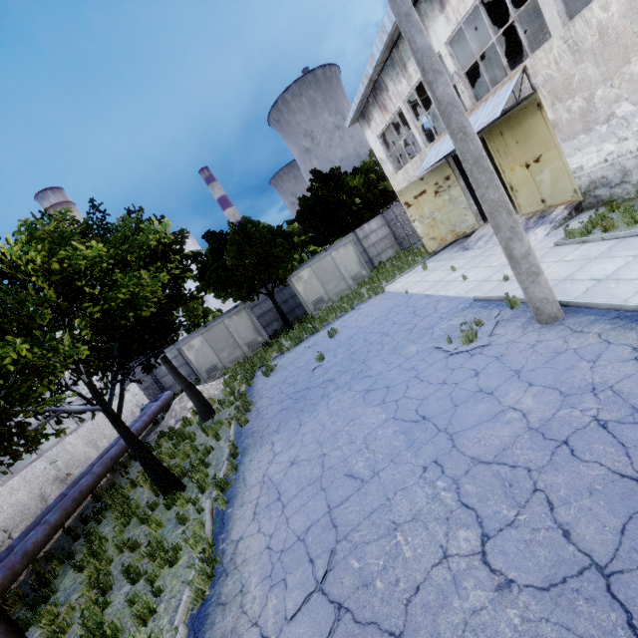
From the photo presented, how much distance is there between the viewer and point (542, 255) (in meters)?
9.93

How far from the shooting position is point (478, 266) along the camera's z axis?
1246 centimetres

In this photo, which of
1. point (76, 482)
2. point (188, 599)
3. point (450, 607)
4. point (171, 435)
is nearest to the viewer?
point (450, 607)

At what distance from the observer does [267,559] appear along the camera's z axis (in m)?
5.17

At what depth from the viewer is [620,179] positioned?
9867mm

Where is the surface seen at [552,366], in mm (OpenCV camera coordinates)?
(4002, 811, 5461)

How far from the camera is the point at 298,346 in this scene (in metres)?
17.6

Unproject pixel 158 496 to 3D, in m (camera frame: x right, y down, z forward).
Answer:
(-4.96, 5.48, 9.83)

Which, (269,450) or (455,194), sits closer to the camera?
(269,450)

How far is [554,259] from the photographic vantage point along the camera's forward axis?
9.19 metres

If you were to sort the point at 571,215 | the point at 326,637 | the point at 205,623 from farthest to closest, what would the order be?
the point at 571,215, the point at 205,623, the point at 326,637

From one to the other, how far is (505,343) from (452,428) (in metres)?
2.57

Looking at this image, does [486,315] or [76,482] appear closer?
[486,315]

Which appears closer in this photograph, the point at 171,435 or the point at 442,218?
the point at 171,435

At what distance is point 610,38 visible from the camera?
8.26m

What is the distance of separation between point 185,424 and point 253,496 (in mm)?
9887

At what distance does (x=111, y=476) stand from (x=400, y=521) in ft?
53.5

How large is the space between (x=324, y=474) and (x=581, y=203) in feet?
41.7

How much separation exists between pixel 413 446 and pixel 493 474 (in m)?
1.52

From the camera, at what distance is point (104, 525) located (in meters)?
10.3

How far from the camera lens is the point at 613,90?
8.80 meters

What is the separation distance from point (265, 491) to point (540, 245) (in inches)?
446

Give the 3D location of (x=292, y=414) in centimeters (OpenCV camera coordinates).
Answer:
(-81, 293, 982)
